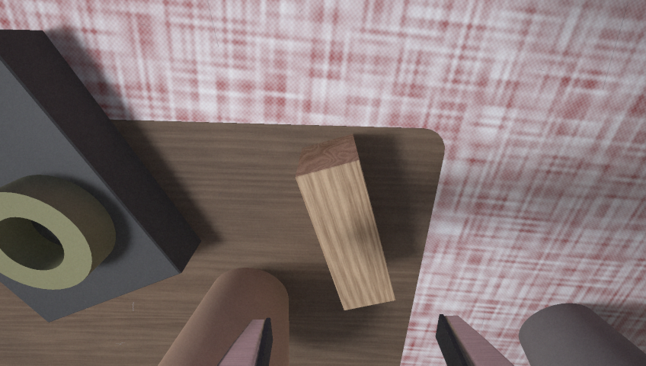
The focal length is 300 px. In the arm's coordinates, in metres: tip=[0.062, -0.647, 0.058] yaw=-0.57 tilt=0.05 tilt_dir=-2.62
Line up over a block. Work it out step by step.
Block: at (344, 221)
Going straight down, the gripper lands at: (345, 232)
Offset right in the image ≈ -0.001 m
Offset up in the image ≈ 0.007 m
Image right, in the arm's axes = (cos(yaw), sin(yaw)) = (cos(-0.57), sin(-0.57)) = (0.842, -0.540)
Image up, in the arm's axes = (-sin(yaw), cos(yaw)) = (0.540, 0.842)
Move = offset right × image right + offset up × image up = -0.001 × (0.842, -0.540) + 0.007 × (0.540, 0.842) = (0.003, 0.006) m
New position = tip + move = (0.062, -0.647) + (0.003, 0.006) = (0.065, -0.641) m
Distance to move = √(0.003² + 0.006²) = 0.007 m
Lined up before moving (within 0.02 m)? 0.007 < 0.02, so yes
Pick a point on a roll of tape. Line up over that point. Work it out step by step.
Roll of tape: at (65, 218)
Going straight down, the gripper lands at: (345, 232)
Offset right in the image ≈ -0.133 m
Offset up in the image ≈ 0.016 m
Image right, in the arm's axes = (cos(yaw), sin(yaw)) = (cos(-0.57), sin(-0.57)) = (0.842, -0.540)
Image up, in the arm's axes = (-sin(yaw), cos(yaw)) = (0.540, 0.842)
Move = offset right × image right + offset up × image up = -0.133 × (0.842, -0.540) + 0.016 × (0.540, 0.842) = (-0.103, 0.085) m
New position = tip + move = (0.062, -0.647) + (-0.103, 0.085) = (-0.041, -0.562) m
Distance to move = √((-0.103)² + 0.085²) = 0.134 m
Lined up before moving (within 0.02 m)? 0.134 ≥ 0.02, so no
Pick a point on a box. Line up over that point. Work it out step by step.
Box: at (91, 160)
Going straight down, the gripper lands at: (345, 232)
Offset right in the image ≈ -0.128 m
Offset up in the image ≈ 0.037 m
Image right, in the arm's axes = (cos(yaw), sin(yaw)) = (cos(-0.57), sin(-0.57)) = (0.842, -0.540)
Image up, in the arm's axes = (-sin(yaw), cos(yaw)) = (0.540, 0.842)
Move = offset right × image right + offset up × image up = -0.128 × (0.842, -0.540) + 0.037 × (0.540, 0.842) = (-0.088, 0.100) m
New position = tip + move = (0.062, -0.647) + (-0.088, 0.100) = (-0.026, -0.547) m
Distance to move = √((-0.088)² + 0.100²) = 0.133 m
Lined up before moving (within 0.02 m)? 0.133 ≥ 0.02, so no
